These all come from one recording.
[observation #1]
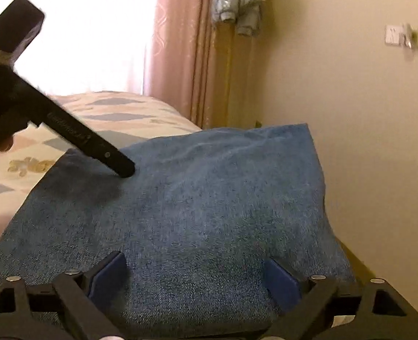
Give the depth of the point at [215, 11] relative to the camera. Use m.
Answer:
1.35
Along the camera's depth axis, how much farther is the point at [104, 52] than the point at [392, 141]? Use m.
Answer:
0.69
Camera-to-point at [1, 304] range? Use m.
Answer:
0.06
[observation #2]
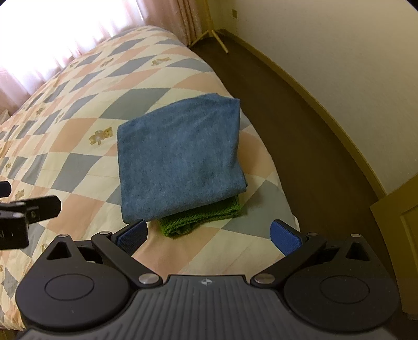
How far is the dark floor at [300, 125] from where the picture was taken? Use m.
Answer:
1.07
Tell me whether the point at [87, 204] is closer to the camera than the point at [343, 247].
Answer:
No.
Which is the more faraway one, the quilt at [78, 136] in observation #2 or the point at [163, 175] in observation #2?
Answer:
quilt at [78, 136] in observation #2
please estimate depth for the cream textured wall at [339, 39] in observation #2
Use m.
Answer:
0.59
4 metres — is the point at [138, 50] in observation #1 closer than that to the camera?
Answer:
Yes.
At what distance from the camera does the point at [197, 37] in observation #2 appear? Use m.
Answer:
1.51
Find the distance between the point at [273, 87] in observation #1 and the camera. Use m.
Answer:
1.57
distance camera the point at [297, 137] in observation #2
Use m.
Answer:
1.05
